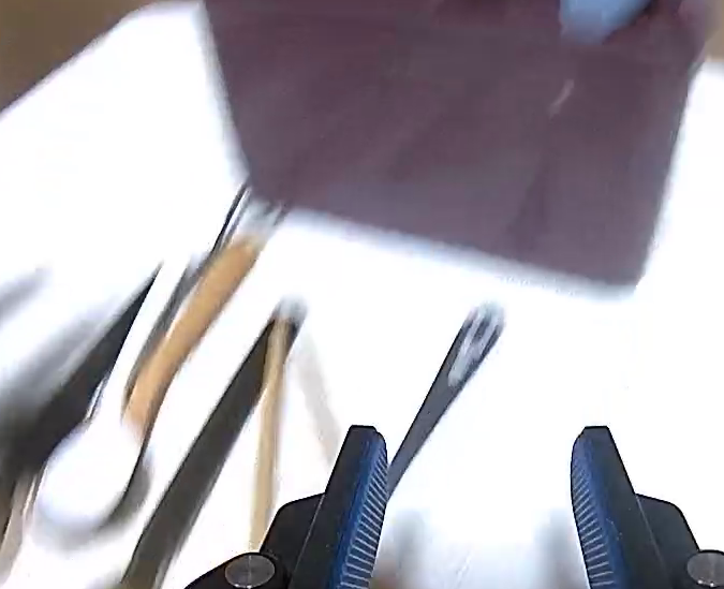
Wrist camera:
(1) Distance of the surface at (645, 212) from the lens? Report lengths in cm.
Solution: 20.5 cm
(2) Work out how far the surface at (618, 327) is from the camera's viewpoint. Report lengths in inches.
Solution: 8.9 in
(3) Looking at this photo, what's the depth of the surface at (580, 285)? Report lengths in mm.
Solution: 233 mm
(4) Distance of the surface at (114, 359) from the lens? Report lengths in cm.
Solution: 24.5 cm
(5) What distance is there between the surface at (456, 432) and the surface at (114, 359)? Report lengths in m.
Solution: 0.134 m
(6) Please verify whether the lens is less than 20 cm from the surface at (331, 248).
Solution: no
